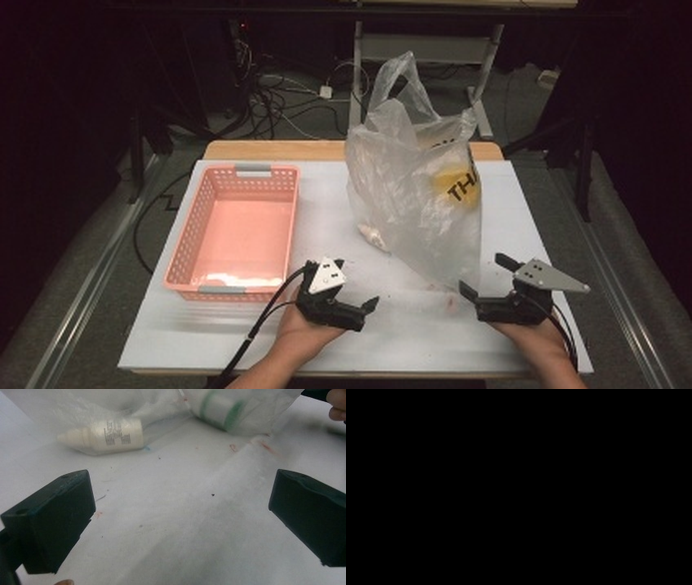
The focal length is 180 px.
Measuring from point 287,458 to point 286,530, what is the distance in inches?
4.06

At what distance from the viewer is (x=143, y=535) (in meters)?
0.135

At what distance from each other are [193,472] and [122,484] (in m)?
0.071

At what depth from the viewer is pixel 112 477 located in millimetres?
169

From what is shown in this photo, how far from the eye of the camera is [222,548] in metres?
0.134

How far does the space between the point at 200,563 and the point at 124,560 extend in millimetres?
53

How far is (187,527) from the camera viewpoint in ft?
0.469

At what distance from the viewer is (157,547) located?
13.0 centimetres

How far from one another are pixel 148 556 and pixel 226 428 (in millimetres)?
189

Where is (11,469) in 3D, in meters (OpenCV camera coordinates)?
(-0.152, -0.017, 0.165)

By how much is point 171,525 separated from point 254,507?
81 mm

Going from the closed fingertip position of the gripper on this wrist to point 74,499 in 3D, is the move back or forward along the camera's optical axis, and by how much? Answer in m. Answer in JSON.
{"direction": "back", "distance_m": 0.038}

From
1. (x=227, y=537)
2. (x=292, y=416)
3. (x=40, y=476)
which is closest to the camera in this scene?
(x=227, y=537)

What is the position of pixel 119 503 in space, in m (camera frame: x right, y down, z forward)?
(-0.046, 0.014, 0.151)

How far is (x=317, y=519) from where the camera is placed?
0.064 metres

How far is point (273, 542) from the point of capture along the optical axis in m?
0.141

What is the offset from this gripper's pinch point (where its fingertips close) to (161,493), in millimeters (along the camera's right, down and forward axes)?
(-16, 11, 55)

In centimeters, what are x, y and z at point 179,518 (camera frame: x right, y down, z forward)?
(0.6, 2.6, 14.8)

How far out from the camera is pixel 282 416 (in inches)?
11.14

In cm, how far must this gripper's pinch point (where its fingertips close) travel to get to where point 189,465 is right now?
8.6

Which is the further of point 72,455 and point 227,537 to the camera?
point 72,455

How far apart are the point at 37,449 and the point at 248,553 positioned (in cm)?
22.6

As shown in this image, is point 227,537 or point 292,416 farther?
point 292,416

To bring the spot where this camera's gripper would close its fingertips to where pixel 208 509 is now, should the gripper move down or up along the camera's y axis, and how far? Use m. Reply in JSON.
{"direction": "down", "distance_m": 0.024}

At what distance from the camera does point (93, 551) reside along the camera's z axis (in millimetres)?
124

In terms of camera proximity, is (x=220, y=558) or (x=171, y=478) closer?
(x=220, y=558)

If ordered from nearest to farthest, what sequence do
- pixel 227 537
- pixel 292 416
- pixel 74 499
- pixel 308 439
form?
pixel 74 499 → pixel 227 537 → pixel 308 439 → pixel 292 416
